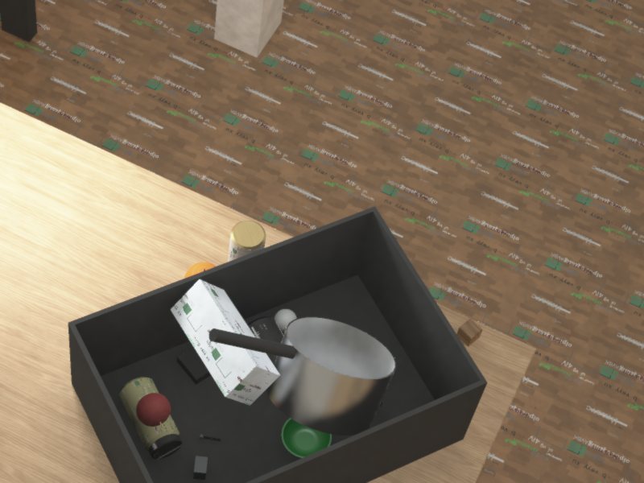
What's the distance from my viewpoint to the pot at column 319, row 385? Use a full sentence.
The camera depth at the pot at column 319, row 385 is 249 cm.
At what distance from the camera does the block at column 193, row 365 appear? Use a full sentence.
The block at column 193, row 365 appears at a camera distance of 275 cm.
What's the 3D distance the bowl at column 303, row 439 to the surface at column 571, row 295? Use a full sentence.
The 3D distance between the bowl at column 303, row 439 and the surface at column 571, row 295 comes to 151 cm.
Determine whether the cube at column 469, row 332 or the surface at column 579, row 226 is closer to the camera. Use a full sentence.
In the depth comparison of the cube at column 469, row 332 and the surface at column 579, row 226, the closer one is the cube at column 469, row 332.
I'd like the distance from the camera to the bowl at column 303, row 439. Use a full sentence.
The bowl at column 303, row 439 sits 271 cm from the camera.
